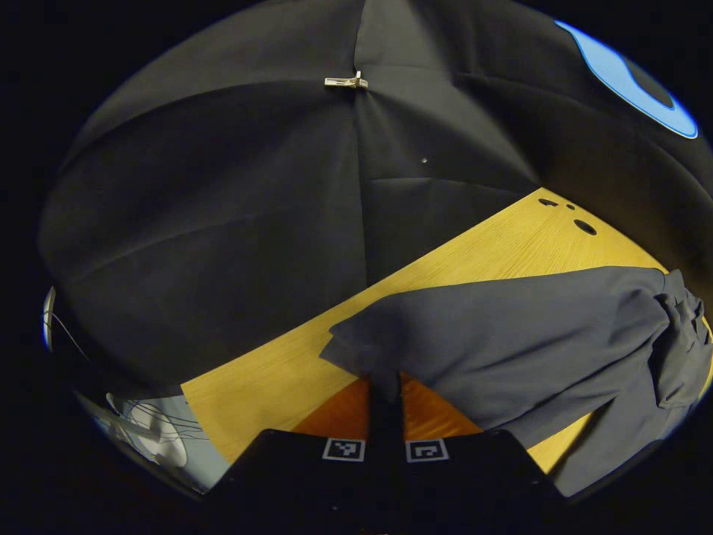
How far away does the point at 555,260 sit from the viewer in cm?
23.7

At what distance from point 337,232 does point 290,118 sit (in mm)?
316

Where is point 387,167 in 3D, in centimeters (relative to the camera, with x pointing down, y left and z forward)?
(-27.3, -6.7, 52.3)

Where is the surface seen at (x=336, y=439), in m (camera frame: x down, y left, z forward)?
(0.078, 0.011, 0.072)

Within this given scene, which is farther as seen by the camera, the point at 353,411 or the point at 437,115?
the point at 437,115

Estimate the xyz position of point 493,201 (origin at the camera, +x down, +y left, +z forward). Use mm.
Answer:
(-205, -361, 540)

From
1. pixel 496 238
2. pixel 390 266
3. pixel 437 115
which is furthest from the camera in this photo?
pixel 390 266

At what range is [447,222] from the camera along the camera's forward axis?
0.62m

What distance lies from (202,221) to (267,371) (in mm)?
396

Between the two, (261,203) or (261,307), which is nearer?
(261,203)

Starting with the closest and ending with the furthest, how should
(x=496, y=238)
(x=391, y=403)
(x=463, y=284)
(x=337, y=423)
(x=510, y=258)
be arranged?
(x=337, y=423) < (x=391, y=403) < (x=463, y=284) < (x=510, y=258) < (x=496, y=238)

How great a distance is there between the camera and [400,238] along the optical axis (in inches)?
24.92

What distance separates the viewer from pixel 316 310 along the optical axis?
609 mm

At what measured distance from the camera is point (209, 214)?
39.8cm

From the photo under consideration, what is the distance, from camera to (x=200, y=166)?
34.9cm

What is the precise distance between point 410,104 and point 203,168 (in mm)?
474

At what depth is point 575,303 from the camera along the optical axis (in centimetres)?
17.0

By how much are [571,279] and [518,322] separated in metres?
0.13

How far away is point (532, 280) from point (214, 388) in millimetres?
320

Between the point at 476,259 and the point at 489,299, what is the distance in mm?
72

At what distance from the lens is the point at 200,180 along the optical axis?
1.185 ft

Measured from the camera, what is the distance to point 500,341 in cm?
15.5
